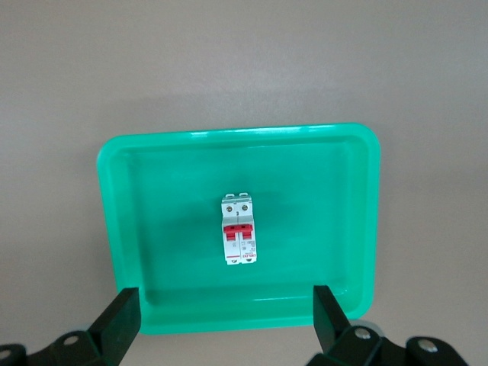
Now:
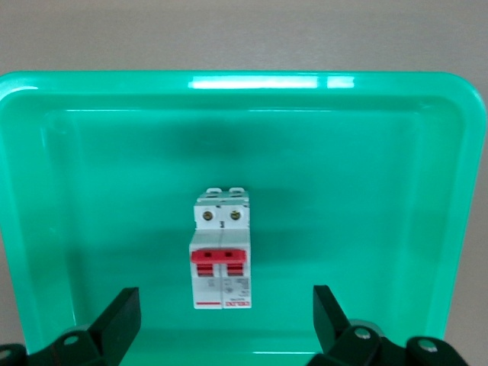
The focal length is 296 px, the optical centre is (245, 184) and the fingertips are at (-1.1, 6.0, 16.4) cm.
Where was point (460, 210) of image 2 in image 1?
[373, 198]
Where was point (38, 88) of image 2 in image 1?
[126, 144]
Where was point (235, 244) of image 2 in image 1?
[246, 222]
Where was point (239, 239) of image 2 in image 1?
[247, 220]
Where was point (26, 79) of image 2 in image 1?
[121, 140]
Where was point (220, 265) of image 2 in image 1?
[239, 233]
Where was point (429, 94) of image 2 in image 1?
[347, 134]
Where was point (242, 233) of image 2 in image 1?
[249, 217]
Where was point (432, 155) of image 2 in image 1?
[357, 167]
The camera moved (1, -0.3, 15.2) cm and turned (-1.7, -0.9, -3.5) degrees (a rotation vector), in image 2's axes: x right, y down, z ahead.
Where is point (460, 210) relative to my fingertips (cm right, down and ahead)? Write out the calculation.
In image 1: (373, 198)
Lens distortion: small
Without the rotation = (373, 198) rotated by (1.7, 0.9, 3.5) degrees = (378, 197)
Parallax in x = 378 - 460 = -82 px
Pixels from centre = 378 - 245 = 133 px
Depth = (focal length * move right - pixels from centre * move ahead) / parallax = (296 * 1 - 133 * 15.2) / (-82) = (296 - 2021.6) / (-82) = -1725.6 / (-82) = 21.0 cm
Right of the camera: about 15.5 cm
Down from the camera: about 1.9 cm
From the fingertips = (right, down, depth) - fingertips = (15.5, 1.9, 21.0) - (-1.1, 6.0, 16.4) = (16.6, -4.1, 4.6) cm
Would closing now pinch that exact spot? no
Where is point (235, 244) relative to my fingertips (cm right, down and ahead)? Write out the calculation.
In image 1: (246, 222)
Lens distortion: small
Without the rotation = (246, 222) rotated by (1.7, 0.9, 3.5) degrees = (249, 213)
Parallax in y = 213 - 244 = -31 px
Pixels from centre = 213 - 184 = 29 px
Depth = (focal length * move down - pixels from centre * move ahead) / parallax = (296 * (-0.3) - 29 * 15.2) / (-31) = (-88.8 - 440.8) / (-31) = -529.6 / (-31) = 17.1 cm
Right of the camera = (x - centre x) * depth / focal length = (235 - 245) * 17.1 / 296 = -0.6 cm
Down from the camera = (y - centre y) * depth / focal length = (244 - 184) * 17.1 / 296 = 3.5 cm
From the fingertips = (right, down, depth) - fingertips = (-0.6, 3.5, 17.1) - (-1.1, 6.0, 16.4) = (0.5, -2.5, 0.7) cm
Would closing now pinch that exact spot? no
